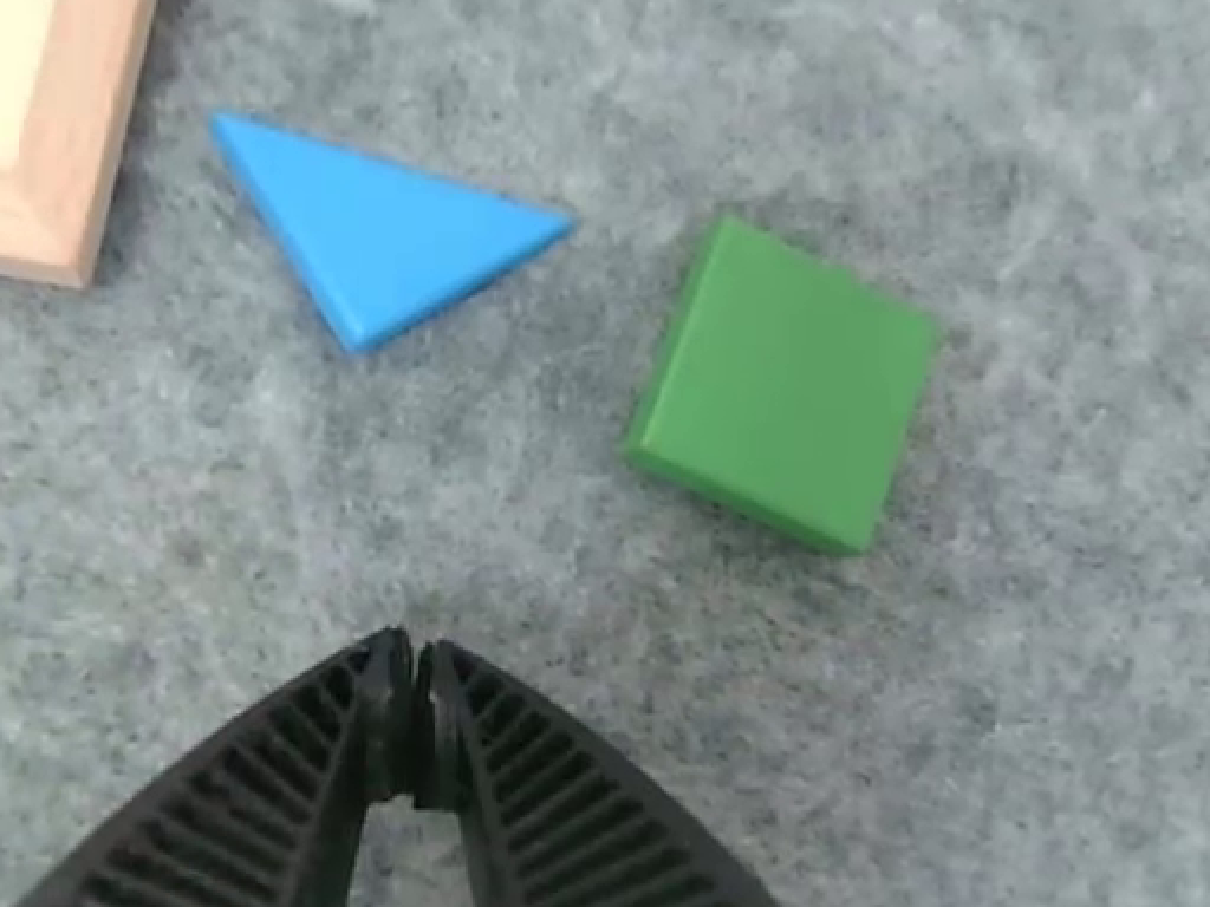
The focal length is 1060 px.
**How far apart are the green square at (x=785, y=381) and the light blue triangle at (x=384, y=239) in real space, point to point? Give it in cm. Answer in JSON.**
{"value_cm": 6}

**Could a parallel gripper set to 2 cm close around the green square? Answer in JSON.**
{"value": false}

**I'd like the distance from the camera to the green square. Give it in cm. Answer in JSON.**
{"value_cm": 14}

